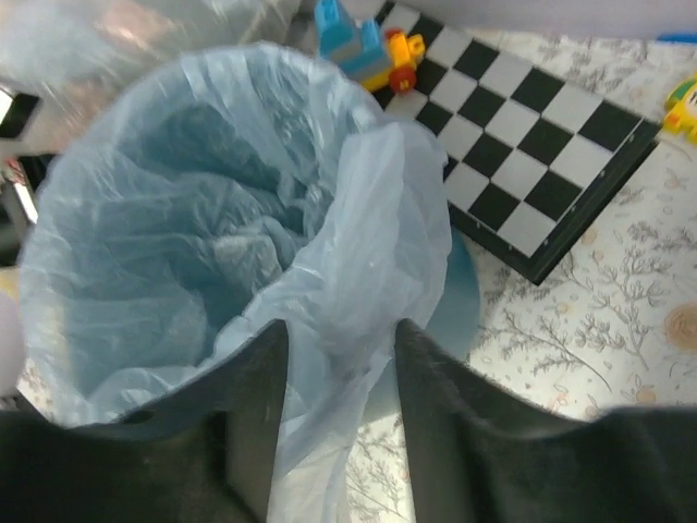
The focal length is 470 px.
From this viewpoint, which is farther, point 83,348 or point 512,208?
point 512,208

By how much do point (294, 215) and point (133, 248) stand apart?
0.392ft

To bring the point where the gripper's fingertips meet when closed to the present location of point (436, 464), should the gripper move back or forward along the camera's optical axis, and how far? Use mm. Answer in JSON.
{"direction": "back", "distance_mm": 72}

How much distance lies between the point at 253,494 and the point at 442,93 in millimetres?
452

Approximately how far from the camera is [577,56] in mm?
451

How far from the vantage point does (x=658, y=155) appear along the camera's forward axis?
403 millimetres

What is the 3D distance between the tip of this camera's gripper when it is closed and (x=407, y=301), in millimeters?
57

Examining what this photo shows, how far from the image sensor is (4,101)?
1.098 feet

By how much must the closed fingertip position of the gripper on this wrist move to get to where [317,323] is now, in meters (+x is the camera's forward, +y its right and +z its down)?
(0.038, -0.010, 0.004)

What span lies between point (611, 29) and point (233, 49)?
1.183 ft

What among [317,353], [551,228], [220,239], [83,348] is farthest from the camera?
[551,228]

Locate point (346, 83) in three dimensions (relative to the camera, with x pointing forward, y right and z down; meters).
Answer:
(0.235, -0.001, -0.089)

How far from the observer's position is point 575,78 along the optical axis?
0.45 m

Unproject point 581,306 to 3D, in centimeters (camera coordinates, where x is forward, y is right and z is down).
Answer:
(41.1, 20.3, 4.0)

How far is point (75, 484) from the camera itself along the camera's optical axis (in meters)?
0.04

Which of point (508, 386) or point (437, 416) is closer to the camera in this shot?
point (437, 416)

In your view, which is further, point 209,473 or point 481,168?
point 481,168

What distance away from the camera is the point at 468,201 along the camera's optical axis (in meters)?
0.44

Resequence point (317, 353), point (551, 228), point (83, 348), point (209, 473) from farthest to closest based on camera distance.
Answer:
point (551, 228) → point (83, 348) → point (317, 353) → point (209, 473)

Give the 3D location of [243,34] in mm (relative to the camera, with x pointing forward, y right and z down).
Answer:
(481, -108, -232)

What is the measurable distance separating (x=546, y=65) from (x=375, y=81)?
16.8cm

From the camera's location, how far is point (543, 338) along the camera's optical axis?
420 mm

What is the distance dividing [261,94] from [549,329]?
313 millimetres

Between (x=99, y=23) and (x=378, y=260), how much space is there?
43.0 cm

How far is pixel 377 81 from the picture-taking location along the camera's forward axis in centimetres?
48.7

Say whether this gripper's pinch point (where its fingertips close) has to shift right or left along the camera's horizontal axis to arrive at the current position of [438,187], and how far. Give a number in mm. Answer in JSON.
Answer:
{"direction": "right", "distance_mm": 45}

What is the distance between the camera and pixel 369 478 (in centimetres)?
47.4
